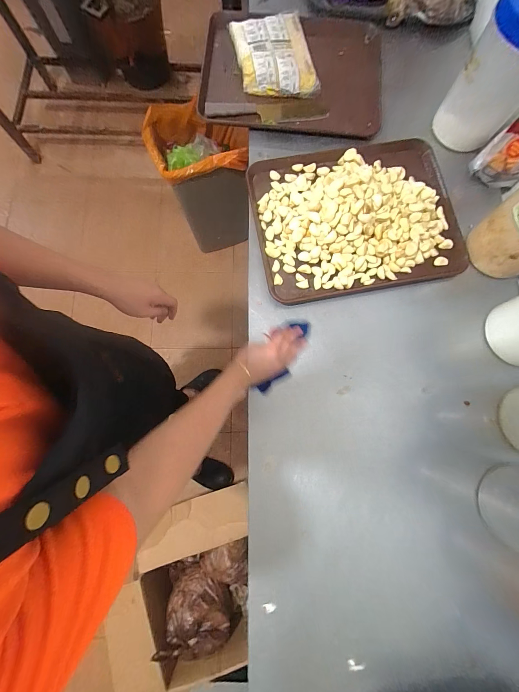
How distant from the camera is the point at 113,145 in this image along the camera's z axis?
159.1cm

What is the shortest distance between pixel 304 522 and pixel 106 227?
1787 mm

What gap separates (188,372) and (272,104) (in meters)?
1.048

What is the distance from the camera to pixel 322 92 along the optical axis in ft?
2.311

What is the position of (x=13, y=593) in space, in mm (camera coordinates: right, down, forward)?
(-143, 143, 165)

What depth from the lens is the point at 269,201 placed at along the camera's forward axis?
651 millimetres

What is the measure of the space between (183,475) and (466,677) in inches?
25.01

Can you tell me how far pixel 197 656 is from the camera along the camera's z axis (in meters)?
0.972

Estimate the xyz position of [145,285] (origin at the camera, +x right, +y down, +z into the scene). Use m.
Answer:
(-0.197, -0.104, 0.491)

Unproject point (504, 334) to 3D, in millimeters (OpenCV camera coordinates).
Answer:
(504, -25, 584)

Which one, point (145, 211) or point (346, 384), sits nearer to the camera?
point (346, 384)

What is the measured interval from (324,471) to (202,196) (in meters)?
1.101

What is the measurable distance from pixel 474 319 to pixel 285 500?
0.554 metres

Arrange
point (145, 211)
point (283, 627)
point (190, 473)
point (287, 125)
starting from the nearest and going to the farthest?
1. point (190, 473)
2. point (283, 627)
3. point (287, 125)
4. point (145, 211)

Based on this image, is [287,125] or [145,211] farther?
[145,211]

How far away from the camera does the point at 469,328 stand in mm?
613

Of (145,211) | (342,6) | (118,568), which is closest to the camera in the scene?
(118,568)

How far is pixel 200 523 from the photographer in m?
1.006

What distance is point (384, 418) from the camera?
576 millimetres

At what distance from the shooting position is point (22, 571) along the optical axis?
0.575ft

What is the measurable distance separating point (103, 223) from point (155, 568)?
170.2 centimetres

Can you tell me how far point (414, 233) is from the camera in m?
0.616
